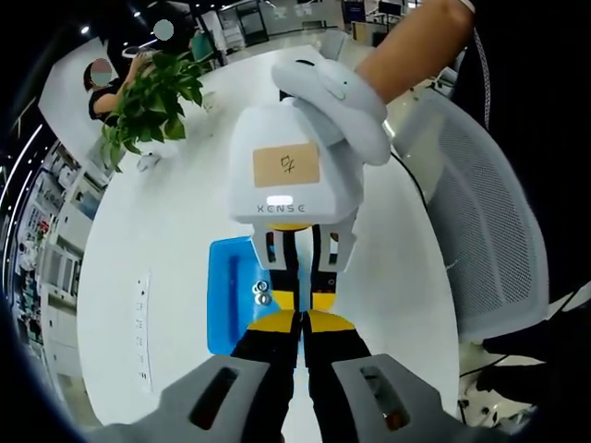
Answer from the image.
whats closer to the camera the blue container at x=235, y=269 or the tan label at x=290, y=163
(A) the blue container (B) the tan label
(B)
Please, the length of the tan label at x=290, y=163?
(A) 1.3 centimeters (B) 0.3 centimeters (C) 0.6 centimeters (D) 2.5 centimeters
(D)
